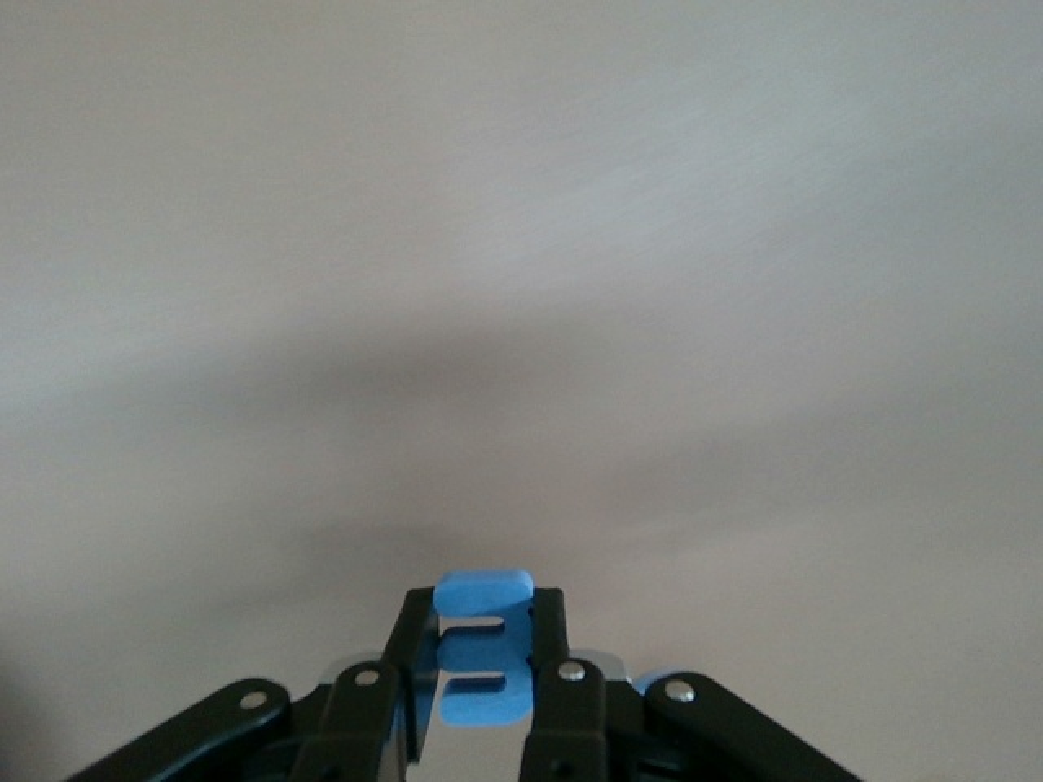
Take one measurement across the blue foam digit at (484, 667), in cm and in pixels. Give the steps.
True size ≈ 3.6 cm
Opposite edges: (484, 571), (484, 725)
Apparent size = 725 - 571 = 154 px
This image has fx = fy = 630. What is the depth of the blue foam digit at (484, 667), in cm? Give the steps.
Depth = focal length * true size / apparent size = 630 * 3.6 / 154 = 14.7 cm
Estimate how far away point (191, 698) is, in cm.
24.8
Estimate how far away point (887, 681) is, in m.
0.241
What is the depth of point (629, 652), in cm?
24.1
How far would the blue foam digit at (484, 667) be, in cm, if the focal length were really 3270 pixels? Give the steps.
Depth = focal length * true size / apparent size = 3270 * 3.6 / 154 = 76.4 cm
